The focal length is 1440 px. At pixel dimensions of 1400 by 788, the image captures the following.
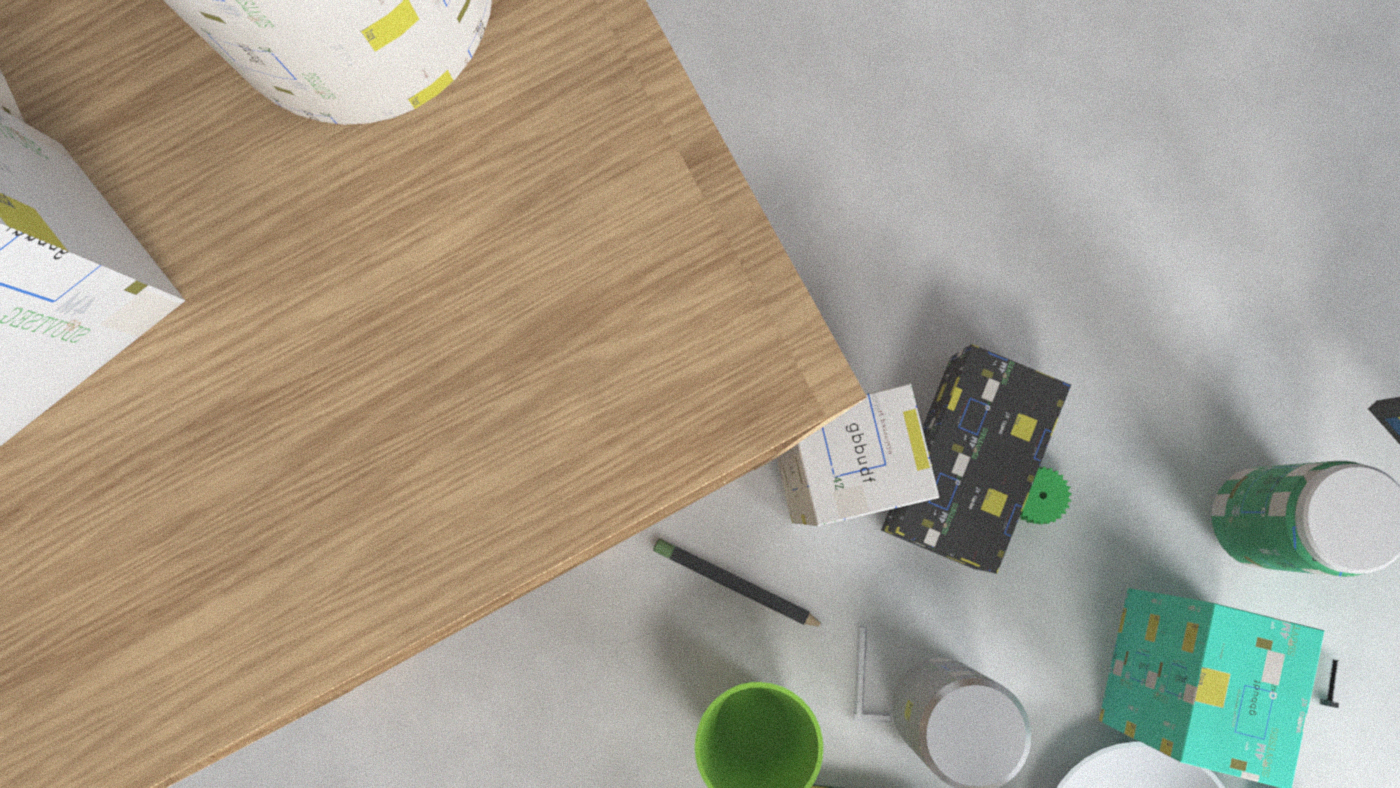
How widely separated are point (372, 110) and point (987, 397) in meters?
0.555

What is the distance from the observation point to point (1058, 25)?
0.997 meters

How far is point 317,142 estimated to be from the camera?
44.1 centimetres

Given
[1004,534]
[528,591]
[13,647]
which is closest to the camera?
[13,647]

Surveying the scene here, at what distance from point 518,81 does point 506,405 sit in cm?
10.0

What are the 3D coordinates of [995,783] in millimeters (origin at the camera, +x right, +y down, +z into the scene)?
(172, 227, 835)

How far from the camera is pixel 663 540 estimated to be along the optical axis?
3.148ft

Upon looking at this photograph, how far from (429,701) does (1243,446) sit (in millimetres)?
575

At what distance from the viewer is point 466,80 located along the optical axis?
1.454 ft

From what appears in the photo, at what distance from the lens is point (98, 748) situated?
0.426 metres

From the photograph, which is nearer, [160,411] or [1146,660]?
[160,411]

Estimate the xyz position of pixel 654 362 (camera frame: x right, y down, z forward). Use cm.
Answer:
(-1.4, -1.0, 43.6)

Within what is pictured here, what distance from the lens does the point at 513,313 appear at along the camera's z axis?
437mm

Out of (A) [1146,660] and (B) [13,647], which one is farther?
(A) [1146,660]

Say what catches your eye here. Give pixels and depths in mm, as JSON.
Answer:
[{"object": "pencil", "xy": [735, 583], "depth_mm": 955}, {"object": "box", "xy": [1212, 685], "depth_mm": 800}]

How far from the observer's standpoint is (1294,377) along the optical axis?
0.977m

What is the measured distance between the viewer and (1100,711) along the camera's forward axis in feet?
3.141

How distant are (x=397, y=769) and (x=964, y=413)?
440 millimetres
